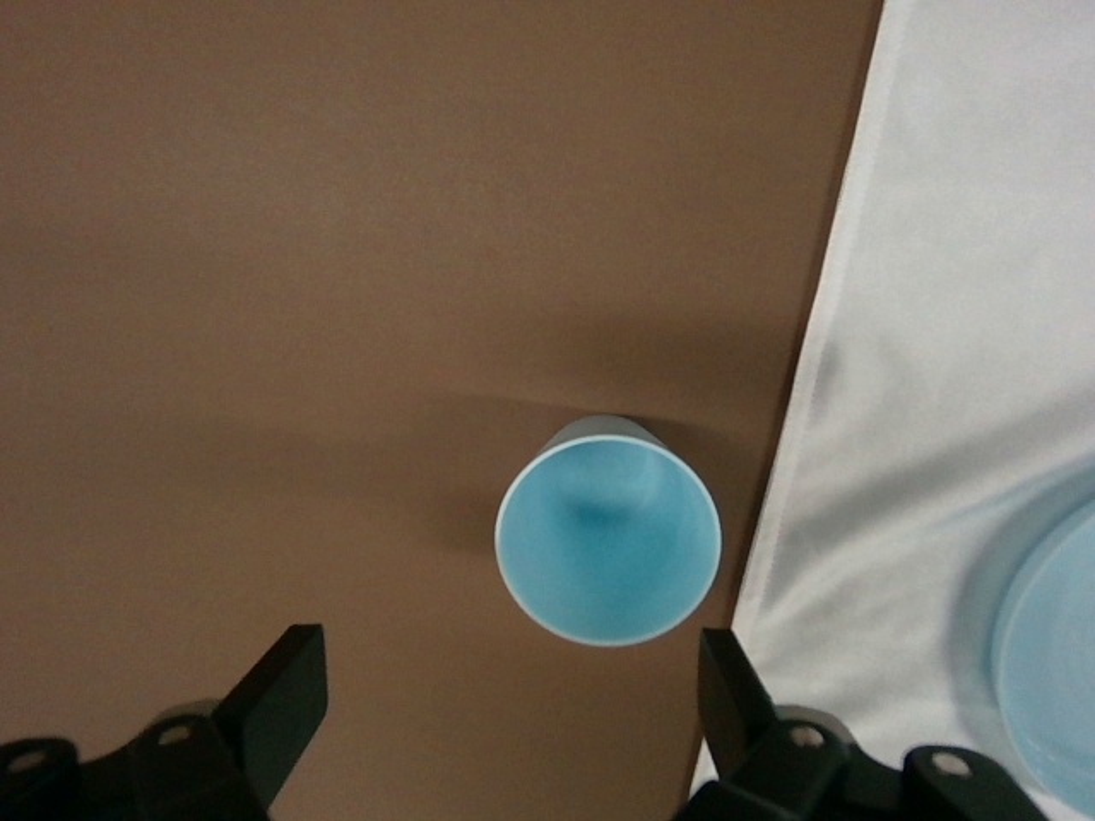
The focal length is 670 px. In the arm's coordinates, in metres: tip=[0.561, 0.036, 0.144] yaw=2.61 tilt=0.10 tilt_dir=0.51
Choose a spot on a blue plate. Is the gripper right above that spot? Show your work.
Blue plate: pixel (1053, 669)
Where the gripper would land: (544, 505)
Gap right in the picture ≈ 0.241 m
Gap up in the picture ≈ -0.088 m
Picture right, in the arm's axes = (cos(yaw), sin(yaw)) = (cos(2.61), sin(2.61)) = (-0.862, 0.507)
Picture up, in the arm's axes = (-sin(yaw), cos(yaw)) = (-0.507, -0.862)
Move = gap right · picture right + gap up · picture up = 0.241 · (-0.862, 0.507) + (-0.088) · (-0.507, -0.862) = (-0.163, 0.198) m
Goal = tip + move = (0.561, 0.036) + (-0.163, 0.198) = (0.398, 0.234) m
Distance to move = √((-0.163)² + 0.198²) = 0.256 m
Lined up (within 0.02 m)? 0.256 ≥ 0.02, so no
